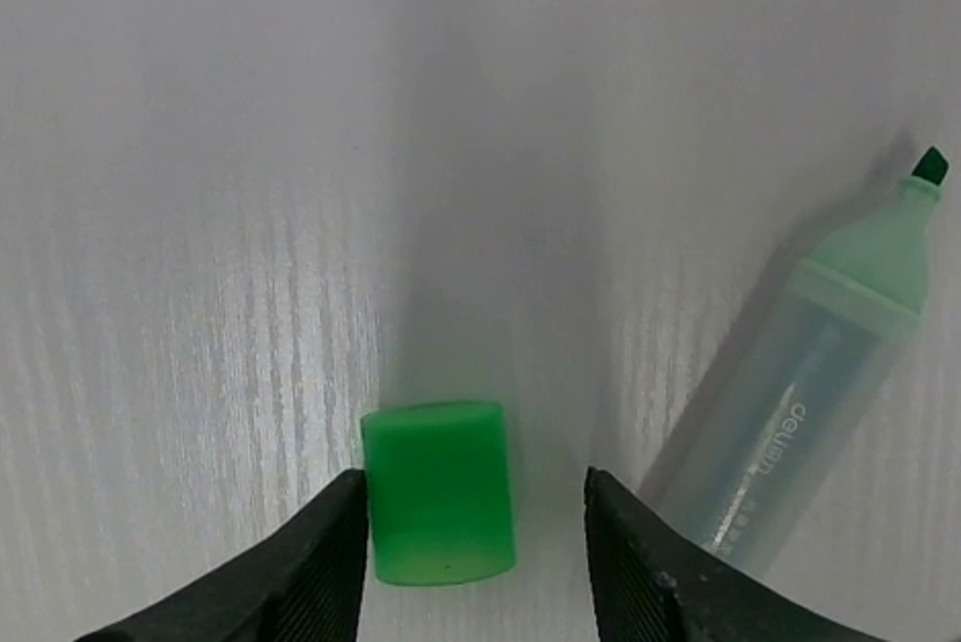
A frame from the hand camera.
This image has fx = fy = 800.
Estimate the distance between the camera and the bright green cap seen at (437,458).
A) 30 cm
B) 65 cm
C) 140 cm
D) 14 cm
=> D
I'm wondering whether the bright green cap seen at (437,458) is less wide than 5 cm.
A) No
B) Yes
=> B
